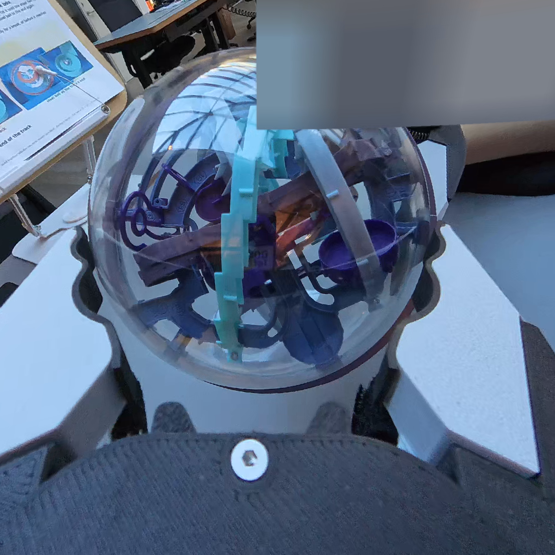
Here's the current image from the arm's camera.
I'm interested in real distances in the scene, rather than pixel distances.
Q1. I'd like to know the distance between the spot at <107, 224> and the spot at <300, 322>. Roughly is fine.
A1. ~0.08 metres

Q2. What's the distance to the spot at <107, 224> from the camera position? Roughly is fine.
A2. ~0.11 metres

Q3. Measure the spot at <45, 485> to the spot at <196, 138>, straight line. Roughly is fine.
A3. ~0.10 metres

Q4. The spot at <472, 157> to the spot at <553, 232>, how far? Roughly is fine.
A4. ~0.10 metres

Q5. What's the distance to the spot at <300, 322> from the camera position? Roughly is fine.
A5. ~0.12 metres

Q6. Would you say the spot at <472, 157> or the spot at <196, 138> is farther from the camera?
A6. the spot at <472, 157>

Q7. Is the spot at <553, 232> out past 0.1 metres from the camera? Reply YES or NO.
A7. YES

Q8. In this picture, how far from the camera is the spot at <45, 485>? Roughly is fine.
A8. ~0.05 metres

